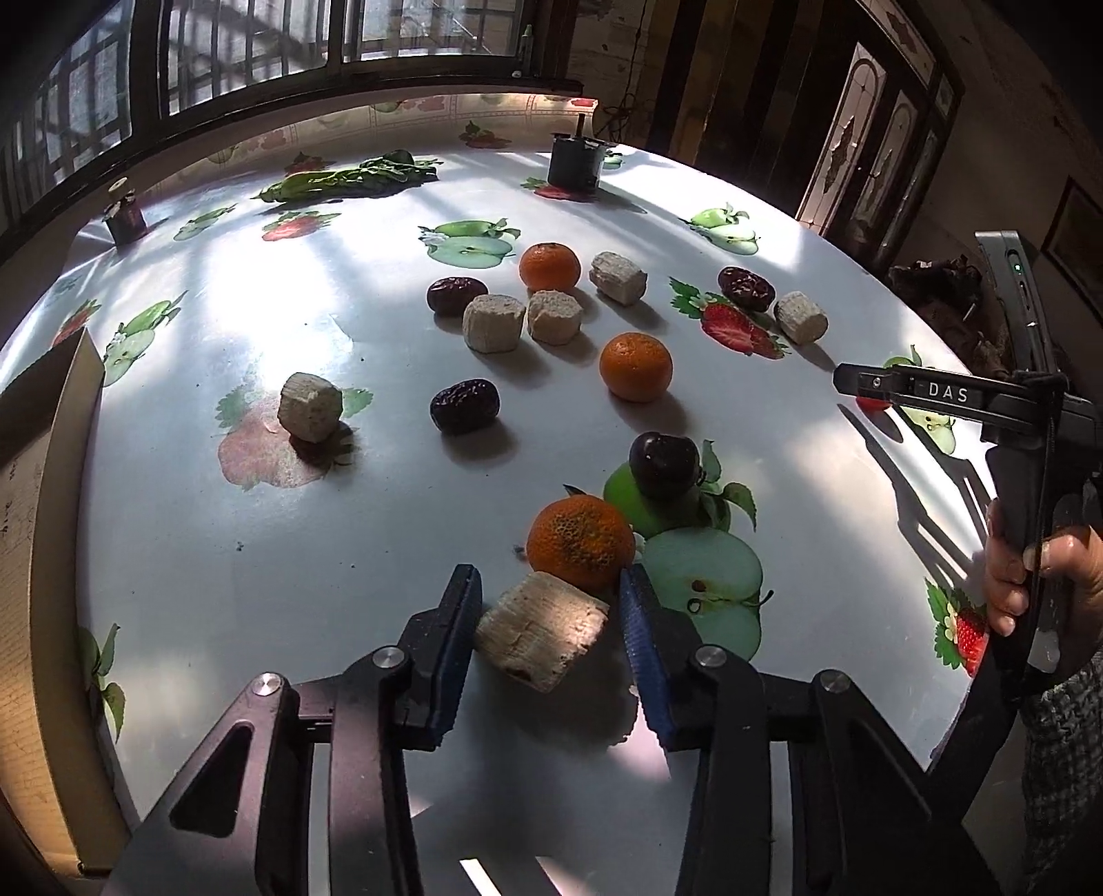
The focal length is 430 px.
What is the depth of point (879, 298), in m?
0.268
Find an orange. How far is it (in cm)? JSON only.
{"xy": [581, 543], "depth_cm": 12.0}
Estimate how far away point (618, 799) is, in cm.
9.3
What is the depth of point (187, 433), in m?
0.144
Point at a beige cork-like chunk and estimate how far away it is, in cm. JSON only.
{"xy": [542, 631], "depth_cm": 10.0}
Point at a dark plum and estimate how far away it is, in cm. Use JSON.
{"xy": [664, 464], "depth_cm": 14.6}
